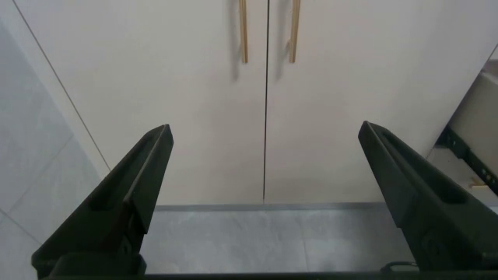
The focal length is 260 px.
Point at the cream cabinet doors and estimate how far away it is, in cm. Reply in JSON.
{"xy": [350, 101], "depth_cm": 51.4}
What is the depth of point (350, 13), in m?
0.400
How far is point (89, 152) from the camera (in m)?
0.614
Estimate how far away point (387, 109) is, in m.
0.525
